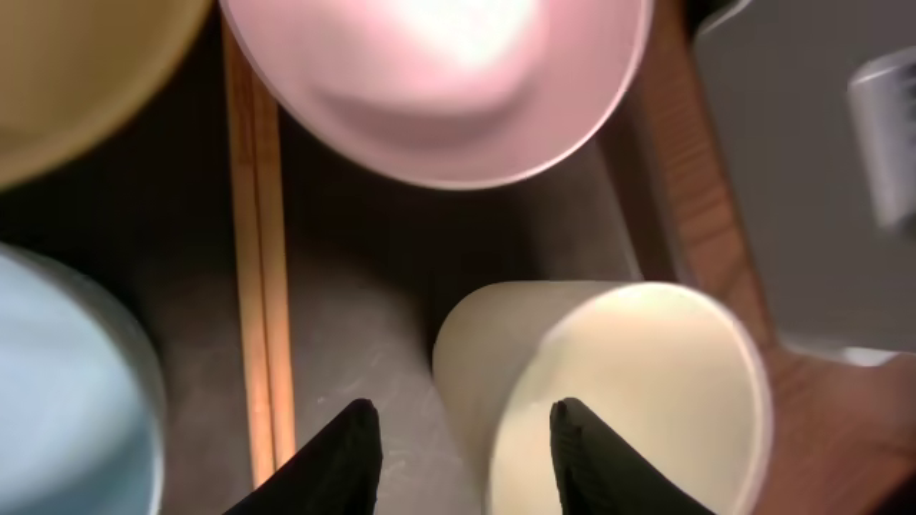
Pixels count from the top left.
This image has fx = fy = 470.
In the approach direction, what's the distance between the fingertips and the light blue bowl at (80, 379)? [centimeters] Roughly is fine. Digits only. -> 4
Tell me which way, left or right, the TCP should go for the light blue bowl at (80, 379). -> left
